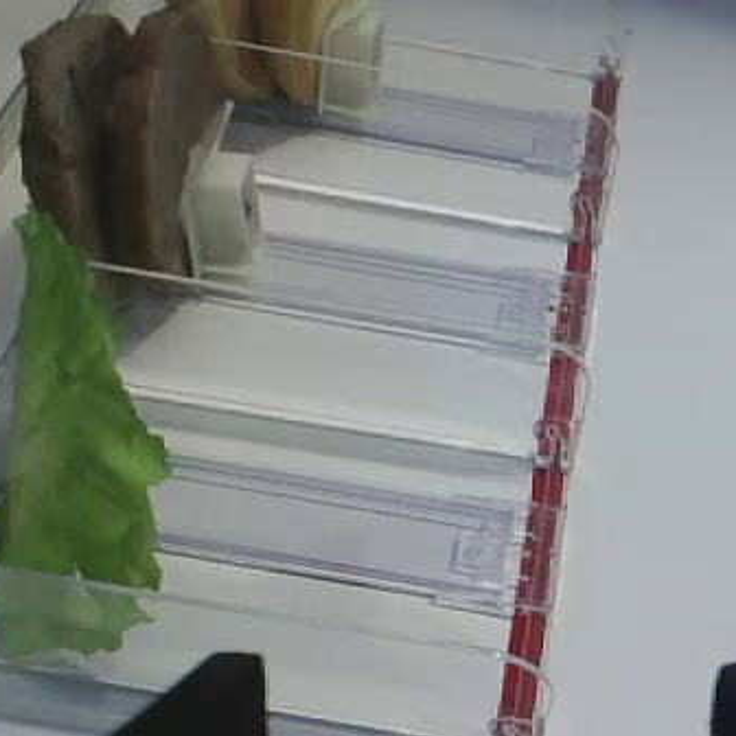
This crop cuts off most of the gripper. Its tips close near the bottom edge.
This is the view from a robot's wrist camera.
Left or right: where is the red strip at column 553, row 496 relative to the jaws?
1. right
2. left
1
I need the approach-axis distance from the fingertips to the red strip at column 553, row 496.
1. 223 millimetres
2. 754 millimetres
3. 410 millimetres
1
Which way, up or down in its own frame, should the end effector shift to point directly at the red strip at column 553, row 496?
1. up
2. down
2
